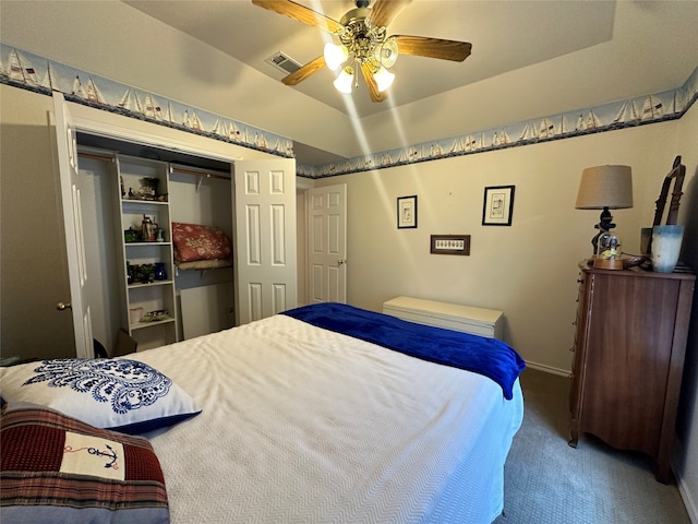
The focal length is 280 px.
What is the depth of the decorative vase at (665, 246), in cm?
154.1
